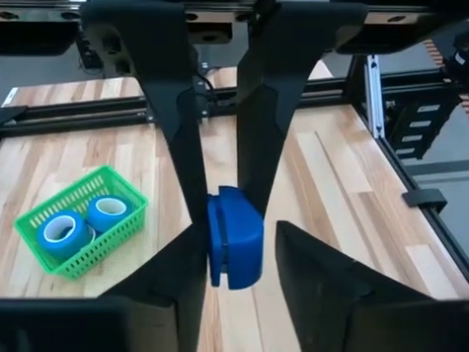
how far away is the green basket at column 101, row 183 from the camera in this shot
50 cm
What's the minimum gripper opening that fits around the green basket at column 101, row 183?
15 cm
